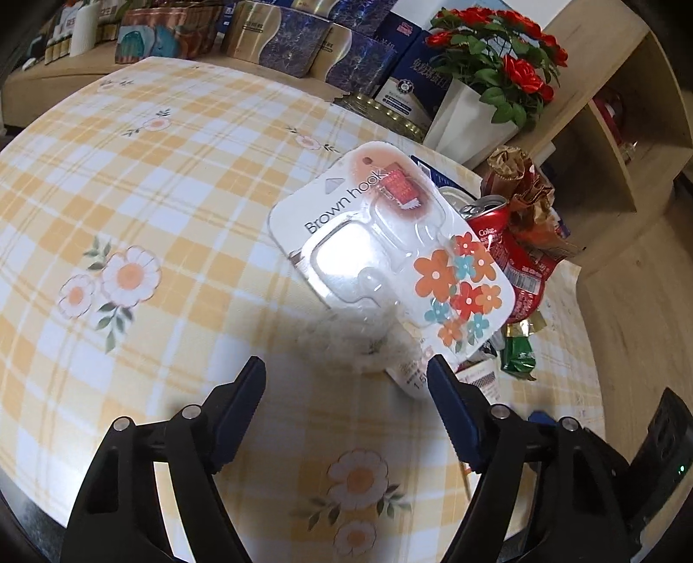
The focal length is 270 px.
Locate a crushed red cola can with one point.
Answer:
[506, 247]

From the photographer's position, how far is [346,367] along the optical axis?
0.154 metres

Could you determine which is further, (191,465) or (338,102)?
(338,102)

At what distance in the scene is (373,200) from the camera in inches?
6.42

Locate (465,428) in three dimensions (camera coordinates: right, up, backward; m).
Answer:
(0.038, -0.045, -0.070)

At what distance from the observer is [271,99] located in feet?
0.944

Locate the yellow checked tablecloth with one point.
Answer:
[182, 182]

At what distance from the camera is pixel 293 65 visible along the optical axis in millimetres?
445

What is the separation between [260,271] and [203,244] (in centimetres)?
4.2

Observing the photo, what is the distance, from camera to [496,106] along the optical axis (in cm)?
30.3

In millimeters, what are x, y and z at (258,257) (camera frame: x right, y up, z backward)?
(-55, 19, -163)

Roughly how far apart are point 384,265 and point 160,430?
14.5 centimetres

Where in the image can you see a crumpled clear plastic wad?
[355,341]

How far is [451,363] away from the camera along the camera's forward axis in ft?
0.535

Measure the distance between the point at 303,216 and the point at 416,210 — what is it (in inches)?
2.91

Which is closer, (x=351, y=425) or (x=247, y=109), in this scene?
(x=351, y=425)

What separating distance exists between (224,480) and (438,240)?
0.608 ft

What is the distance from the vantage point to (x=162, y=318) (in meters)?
0.116

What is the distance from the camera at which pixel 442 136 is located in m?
0.456
